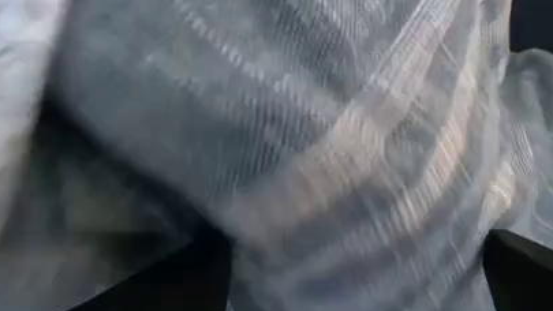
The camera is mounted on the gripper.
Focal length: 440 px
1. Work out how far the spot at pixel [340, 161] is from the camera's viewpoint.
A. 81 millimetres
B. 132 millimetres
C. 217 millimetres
A
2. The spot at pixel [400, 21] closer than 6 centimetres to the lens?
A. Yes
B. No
B
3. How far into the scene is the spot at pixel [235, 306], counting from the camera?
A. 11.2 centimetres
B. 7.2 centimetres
A
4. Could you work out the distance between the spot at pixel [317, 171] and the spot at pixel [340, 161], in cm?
0.5 centimetres
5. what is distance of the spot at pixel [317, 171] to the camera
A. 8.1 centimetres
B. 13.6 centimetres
A
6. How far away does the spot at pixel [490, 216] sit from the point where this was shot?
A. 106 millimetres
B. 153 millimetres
A
